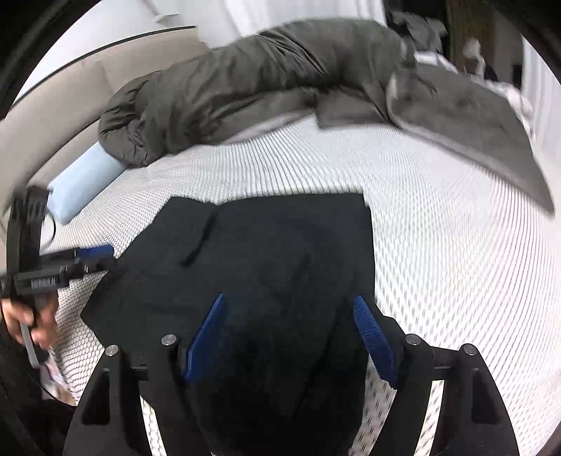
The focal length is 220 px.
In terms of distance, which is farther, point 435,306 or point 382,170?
point 382,170

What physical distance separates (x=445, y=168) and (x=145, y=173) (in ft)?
2.334

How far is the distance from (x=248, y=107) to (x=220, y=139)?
0.112m

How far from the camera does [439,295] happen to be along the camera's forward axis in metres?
0.166

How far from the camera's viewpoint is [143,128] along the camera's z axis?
19.54 inches

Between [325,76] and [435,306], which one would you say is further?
[325,76]

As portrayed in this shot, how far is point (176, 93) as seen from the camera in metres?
0.413

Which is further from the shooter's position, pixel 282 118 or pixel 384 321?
pixel 282 118

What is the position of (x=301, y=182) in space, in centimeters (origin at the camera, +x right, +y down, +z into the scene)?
(2.4, -8.6, 31.2)

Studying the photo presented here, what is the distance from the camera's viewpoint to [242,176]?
36.1 cm

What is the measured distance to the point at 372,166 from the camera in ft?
1.027

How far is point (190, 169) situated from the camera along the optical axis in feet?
1.414

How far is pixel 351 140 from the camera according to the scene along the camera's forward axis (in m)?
0.380

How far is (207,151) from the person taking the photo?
0.482 metres

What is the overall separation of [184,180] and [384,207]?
0.377m

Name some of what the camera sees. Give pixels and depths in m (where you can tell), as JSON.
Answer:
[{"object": "grey duvet", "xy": [263, 77], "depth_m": 0.453}, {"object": "light blue pillow", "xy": [81, 182]}]

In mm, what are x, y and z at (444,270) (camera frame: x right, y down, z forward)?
(168, 31, 180)

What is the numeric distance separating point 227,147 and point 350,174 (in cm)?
31.5
